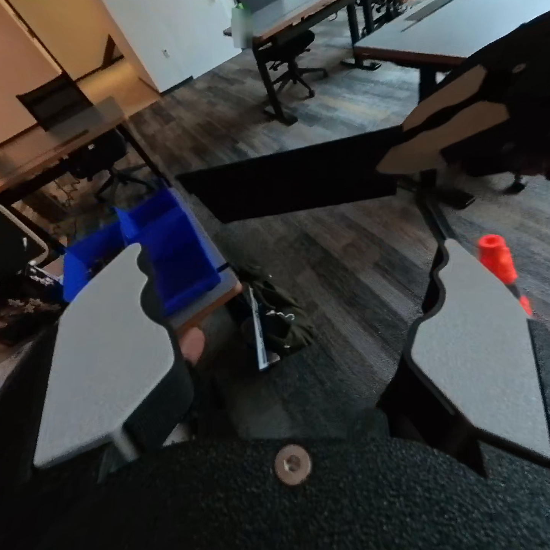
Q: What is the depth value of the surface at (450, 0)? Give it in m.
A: about 1.33 m
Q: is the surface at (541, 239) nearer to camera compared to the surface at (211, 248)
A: no
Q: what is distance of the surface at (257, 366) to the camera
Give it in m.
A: about 1.49 m
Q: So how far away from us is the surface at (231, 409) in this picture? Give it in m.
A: about 1.42 m
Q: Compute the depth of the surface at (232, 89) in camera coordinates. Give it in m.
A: about 3.91 m
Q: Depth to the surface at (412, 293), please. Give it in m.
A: about 1.40 m
